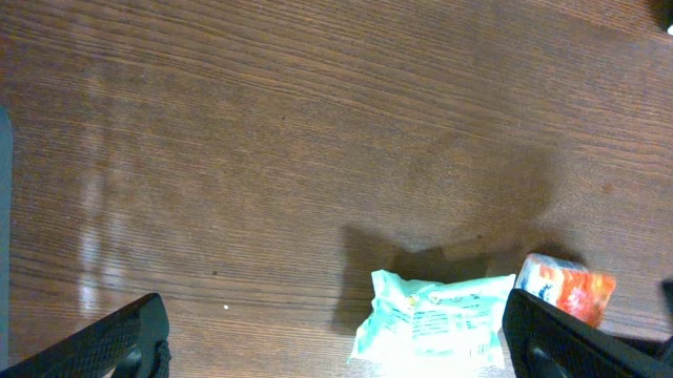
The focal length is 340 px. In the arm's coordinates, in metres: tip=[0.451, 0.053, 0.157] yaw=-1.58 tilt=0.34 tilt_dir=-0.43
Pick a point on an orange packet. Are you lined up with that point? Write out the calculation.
Orange packet: pixel (575, 289)
Spot straight below the gripper: (304, 202)
Error right in the image ≈ 0.227 m
Error up in the image ≈ -0.074 m
Image right, in the arm's axes = (cos(yaw), sin(yaw)) = (cos(-1.58), sin(-1.58)) = (-0.009, -1.000)
Image up, in the arm's axes = (-sin(yaw), cos(yaw)) = (1.000, -0.009)
Move = error right × image right + error up × image up = 0.227 × (-0.009, -1.000) + (-0.074) × (1.000, -0.009) = (-0.076, -0.226) m
Target = tip + move = (0.451, 0.053) + (-0.076, -0.226) = (0.375, -0.173) m
Distance to move = √((-0.076)² + (-0.226)²) = 0.238 m
Lined up (within 0.02 m)? 0.238 ≥ 0.02, so no
